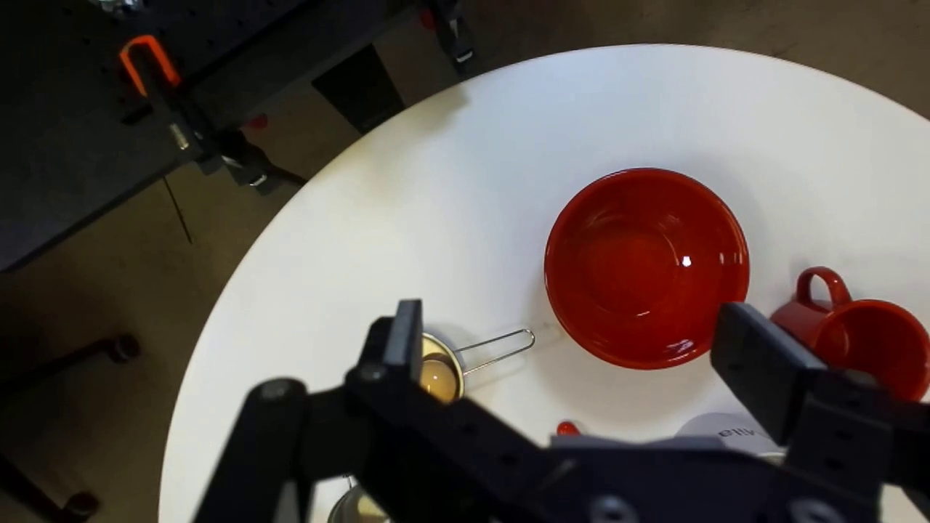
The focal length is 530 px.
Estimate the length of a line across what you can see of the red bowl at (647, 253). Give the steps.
Actual span: about 14.8 cm
Edge pixels: (585, 349), (702, 186)
Span in the image = sqrt((702 - 585)^2 + (349 - 186)^2) = 201 px
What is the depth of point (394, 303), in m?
0.506
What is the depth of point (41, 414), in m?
1.382
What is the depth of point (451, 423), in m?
0.094
